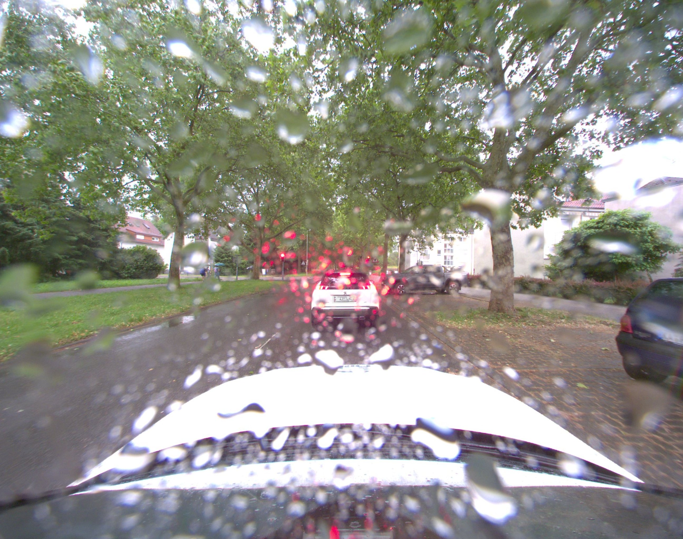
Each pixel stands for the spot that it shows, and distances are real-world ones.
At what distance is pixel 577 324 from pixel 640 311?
3999 millimetres

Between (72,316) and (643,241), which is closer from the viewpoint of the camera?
(72,316)

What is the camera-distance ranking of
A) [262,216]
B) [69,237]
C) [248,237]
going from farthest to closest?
[248,237] > [262,216] > [69,237]

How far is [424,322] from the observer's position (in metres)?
7.14

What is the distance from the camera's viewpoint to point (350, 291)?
6.24 metres

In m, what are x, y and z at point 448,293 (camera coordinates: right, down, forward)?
(6.34, 1.56, 15.94)

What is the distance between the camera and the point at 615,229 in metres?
12.3

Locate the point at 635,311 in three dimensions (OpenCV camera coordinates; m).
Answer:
(3.69, 0.55, 3.26)

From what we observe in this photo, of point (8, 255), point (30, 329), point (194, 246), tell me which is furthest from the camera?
point (194, 246)

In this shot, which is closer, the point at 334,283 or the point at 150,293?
the point at 334,283

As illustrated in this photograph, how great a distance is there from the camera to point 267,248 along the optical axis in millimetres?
64848

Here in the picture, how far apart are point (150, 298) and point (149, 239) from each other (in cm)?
6153

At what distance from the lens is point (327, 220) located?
2876 cm

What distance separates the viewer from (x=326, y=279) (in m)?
6.35

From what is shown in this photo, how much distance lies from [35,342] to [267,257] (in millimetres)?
61429

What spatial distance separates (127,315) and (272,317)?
3.97 metres

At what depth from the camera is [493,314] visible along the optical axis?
24.0 feet

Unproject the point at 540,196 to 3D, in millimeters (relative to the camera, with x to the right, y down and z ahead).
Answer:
(8759, -3203, 11534)

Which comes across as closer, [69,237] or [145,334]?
[145,334]

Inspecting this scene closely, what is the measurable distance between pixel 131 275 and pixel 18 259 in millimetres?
9262

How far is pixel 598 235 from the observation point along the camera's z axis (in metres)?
12.8

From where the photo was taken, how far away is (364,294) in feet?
20.6

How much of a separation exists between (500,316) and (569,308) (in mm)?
4322
